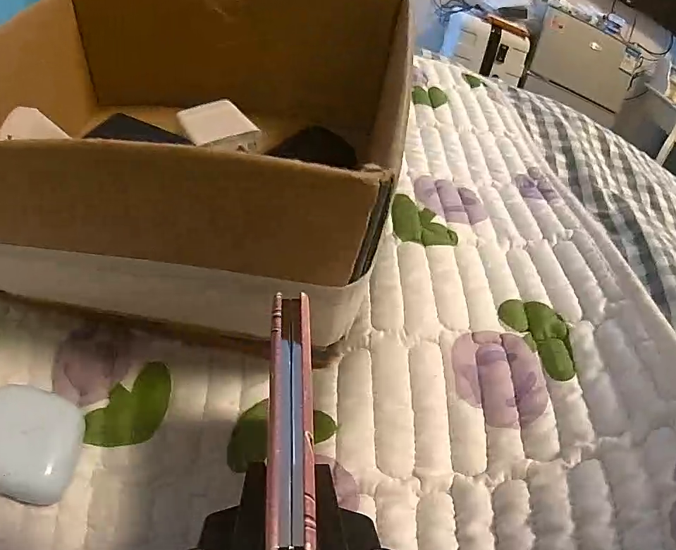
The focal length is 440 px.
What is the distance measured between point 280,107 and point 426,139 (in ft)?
0.332

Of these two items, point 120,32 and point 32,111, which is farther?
point 120,32

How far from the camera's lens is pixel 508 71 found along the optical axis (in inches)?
54.98

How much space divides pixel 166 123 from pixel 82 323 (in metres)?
0.152

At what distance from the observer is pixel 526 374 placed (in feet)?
0.546

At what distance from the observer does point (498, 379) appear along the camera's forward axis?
0.167 meters

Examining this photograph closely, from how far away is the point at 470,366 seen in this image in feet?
0.569

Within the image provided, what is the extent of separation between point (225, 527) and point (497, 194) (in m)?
0.243

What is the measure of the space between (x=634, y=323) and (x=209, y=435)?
0.189m

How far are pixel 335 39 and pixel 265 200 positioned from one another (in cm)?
18.2

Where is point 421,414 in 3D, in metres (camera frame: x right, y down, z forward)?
(0.033, 0.053, 0.161)

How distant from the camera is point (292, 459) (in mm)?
77

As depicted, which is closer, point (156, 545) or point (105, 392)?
point (156, 545)

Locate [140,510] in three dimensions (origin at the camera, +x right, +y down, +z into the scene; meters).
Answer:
(-0.075, 0.088, 0.135)

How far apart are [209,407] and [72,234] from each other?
9.1 cm

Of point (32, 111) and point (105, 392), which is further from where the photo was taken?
point (32, 111)

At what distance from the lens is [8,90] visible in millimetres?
183

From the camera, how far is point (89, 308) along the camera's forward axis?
0.161 metres

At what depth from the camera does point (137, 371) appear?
17.4 cm

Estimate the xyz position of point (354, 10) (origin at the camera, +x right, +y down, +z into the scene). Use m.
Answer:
(0.014, -0.156, 0.221)

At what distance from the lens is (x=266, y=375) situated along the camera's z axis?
183mm

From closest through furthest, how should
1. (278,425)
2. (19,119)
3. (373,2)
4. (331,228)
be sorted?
(278,425) < (331,228) < (19,119) < (373,2)

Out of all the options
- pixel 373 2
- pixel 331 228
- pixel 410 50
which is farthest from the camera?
pixel 373 2
